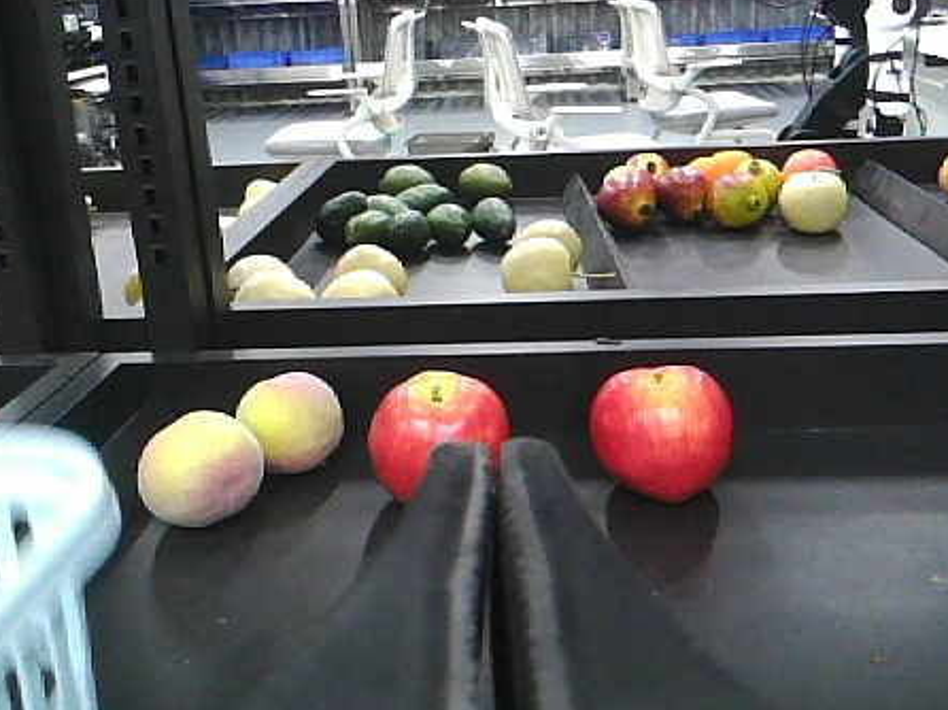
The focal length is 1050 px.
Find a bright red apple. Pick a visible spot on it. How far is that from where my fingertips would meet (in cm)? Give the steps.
Where the fingertips would meet: at (489, 519), depth ≈ 12.0 cm
Bright red apple: at (681, 188), depth ≈ 140.3 cm
Ahead = object depth - fingertip depth = 140.3 - 12.0 = 128.3 cm
Right of the fingertips ≈ 25.7 cm
Down from the fingertips ≈ -12.2 cm
Straight-line distance = √(ahead² + right² + down²) = √(128.3² + 25.7² + (-12.2)²) = 131.4 cm
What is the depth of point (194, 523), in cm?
71.4
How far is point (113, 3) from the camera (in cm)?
80.8
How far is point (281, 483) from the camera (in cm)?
78.8
